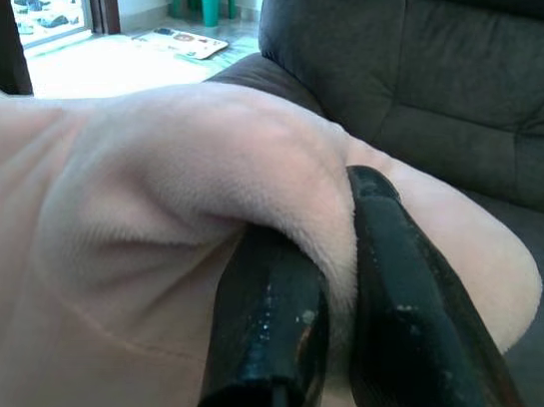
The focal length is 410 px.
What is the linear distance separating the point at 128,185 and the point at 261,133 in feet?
0.09

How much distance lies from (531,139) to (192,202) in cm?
84.3

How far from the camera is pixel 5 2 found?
2.918ft

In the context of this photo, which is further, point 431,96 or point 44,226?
point 431,96

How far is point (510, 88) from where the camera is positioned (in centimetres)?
72.0

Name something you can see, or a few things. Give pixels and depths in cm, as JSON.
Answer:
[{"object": "fabric", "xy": [194, 175], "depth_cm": 6.4}]

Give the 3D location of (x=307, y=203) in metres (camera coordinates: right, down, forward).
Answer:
(0.005, 0.000, 0.062)

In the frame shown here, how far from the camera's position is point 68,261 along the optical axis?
0.08m

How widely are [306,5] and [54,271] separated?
2.657 feet

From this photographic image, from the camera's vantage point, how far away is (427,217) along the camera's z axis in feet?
0.31

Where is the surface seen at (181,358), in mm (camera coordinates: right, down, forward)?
(-20, 34, 87)

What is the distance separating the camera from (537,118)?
72.9cm

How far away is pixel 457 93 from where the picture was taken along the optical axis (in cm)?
73.9

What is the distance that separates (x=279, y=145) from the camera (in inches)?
2.55

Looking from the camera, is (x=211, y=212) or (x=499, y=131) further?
(x=499, y=131)

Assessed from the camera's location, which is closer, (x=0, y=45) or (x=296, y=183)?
(x=296, y=183)

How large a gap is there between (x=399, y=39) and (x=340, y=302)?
0.78 meters

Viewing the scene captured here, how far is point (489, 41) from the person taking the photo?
2.321ft
